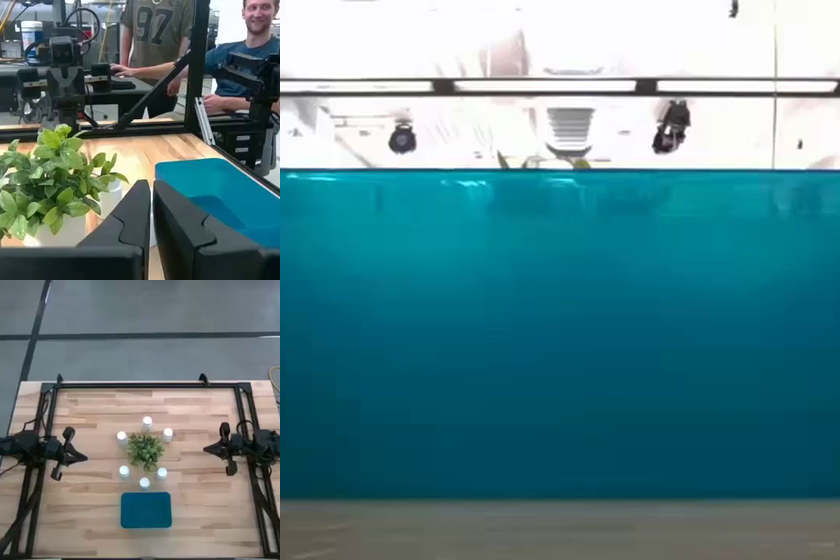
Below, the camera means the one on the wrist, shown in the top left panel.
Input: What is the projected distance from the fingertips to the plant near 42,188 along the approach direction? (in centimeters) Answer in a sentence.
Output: The remaining forward travel before the fingers are even with the plant near 42,188 is 14.2 cm.
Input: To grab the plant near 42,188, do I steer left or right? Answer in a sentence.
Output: In the photo, the plant near 42,188 is found to the left of the gripper.
